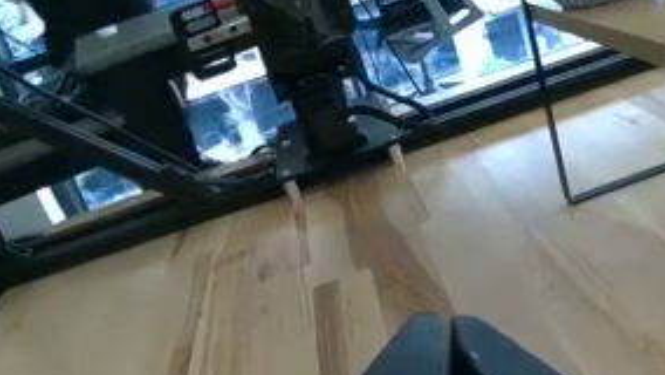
How far away does point 293,294 sit from the point where this was shot? A rough figure will do.
56 cm
Along the viewing direction, how far away is point 197,223? A rough figure will do.
80 cm
Identify the one closer to the camera: point 162,108 or point 101,261.
point 101,261
In this picture, how far from the camera is point 122,338? A rough figure will do.
59 cm
Tell me which of point 661,193 and point 115,233 sits nearer to the lens.
point 661,193
What distance is there between point 661,193 and point 197,223? A rough figure will do.
47 cm
